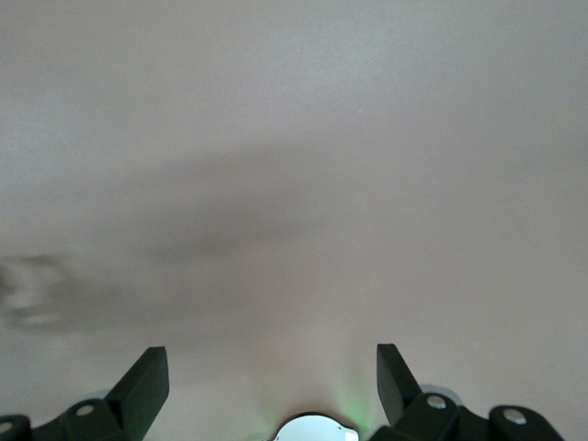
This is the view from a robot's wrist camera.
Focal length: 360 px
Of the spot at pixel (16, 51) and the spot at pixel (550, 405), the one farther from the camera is the spot at pixel (550, 405).
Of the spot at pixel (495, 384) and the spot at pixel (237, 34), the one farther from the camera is the spot at pixel (495, 384).
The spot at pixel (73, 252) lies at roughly 579 millimeters from the camera.
